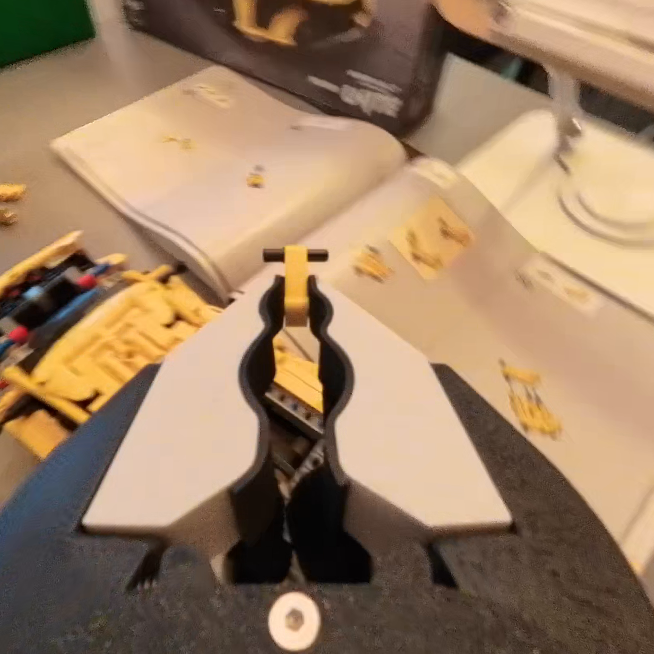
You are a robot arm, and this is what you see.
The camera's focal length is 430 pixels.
Quick check: how far is the open manual near (233,170) from the half-built car near (78,336)? In millimeters, please. Answer: 199
Relative to the camera, is the spot at (488,126) farther off than the half-built car near (78,336)? Reply YES or NO. Answer: YES
Checking: how far is the spot at (123,122) from my camera right now? In millimeters, please. Answer: 395
Which is farther out, the spot at (630,283) or the spot at (435,379)? Answer: spot at (630,283)
Tell me how far into the scene the open manual near (233,170) sits, measured from the camera. In millimeters, please. Answer: 341
Tell which is farther away: the spot at (462,189) or the spot at (90,74). Answer: spot at (90,74)
